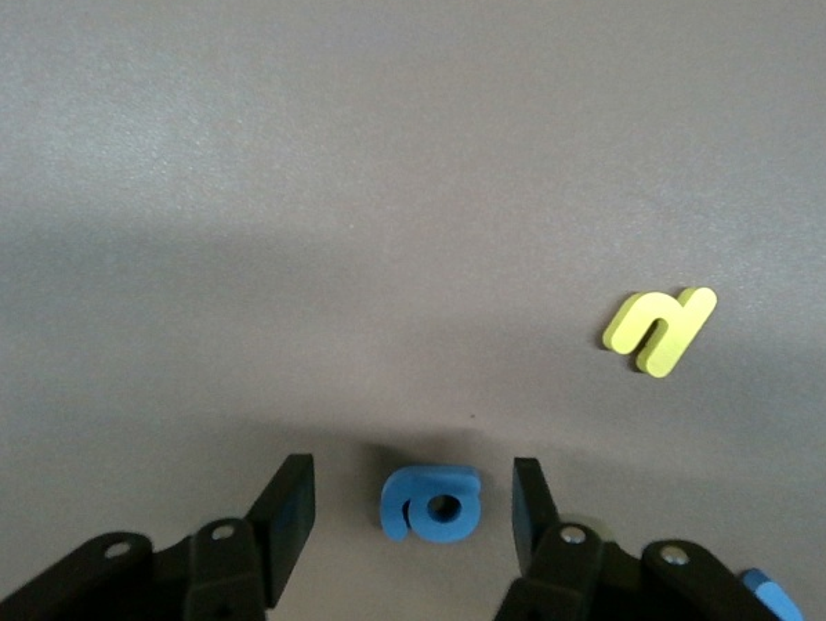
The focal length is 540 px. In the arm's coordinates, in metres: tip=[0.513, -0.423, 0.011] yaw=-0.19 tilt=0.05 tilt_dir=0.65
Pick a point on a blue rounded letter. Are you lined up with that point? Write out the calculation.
Blue rounded letter: at (431, 501)
Spot straight below the gripper: (413, 483)
Offset right in the image ≈ 0.006 m
Offset up in the image ≈ -0.009 m
Image right, in the arm's axes = (cos(yaw), sin(yaw)) = (cos(-0.19), sin(-0.19)) = (0.982, -0.189)
Image up, in the arm's axes = (-sin(yaw), cos(yaw)) = (0.189, 0.982)
Move = offset right × image right + offset up × image up = 0.006 × (0.982, -0.189) + (-0.009) × (0.189, 0.982) = (0.004, -0.010) m
New position = tip + move = (0.513, -0.423) + (0.004, -0.010) = (0.517, -0.433) m
Length of the move = √(0.004² + (-0.010)²) = 0.011 m
Lined up (within 0.02 m)? 0.011 < 0.02, so yes
